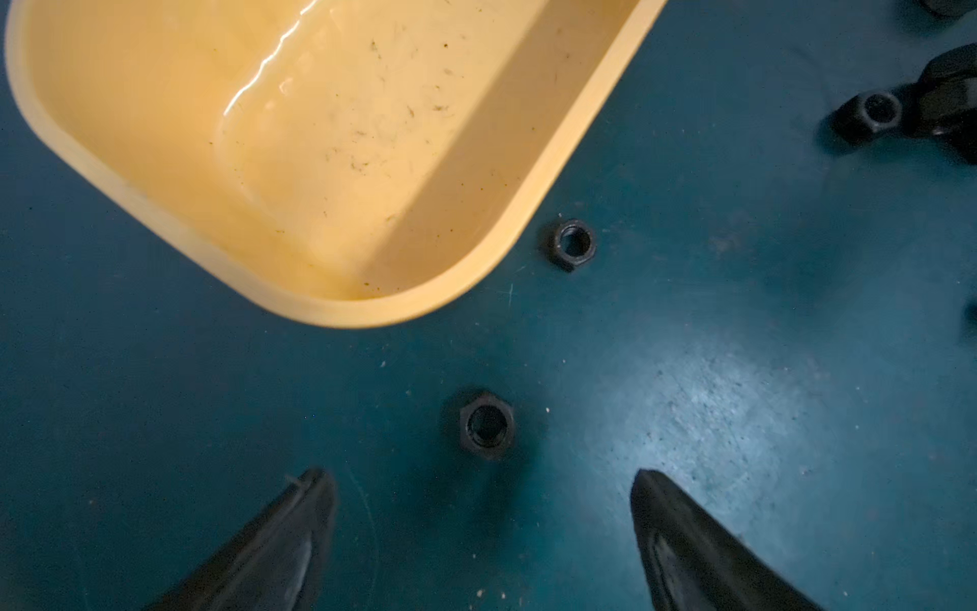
Query: In a straight line, how far is the small black nut located at x=870, y=115 from the fingertips? In metres, please. Leave out the unit.
Result: 0.211
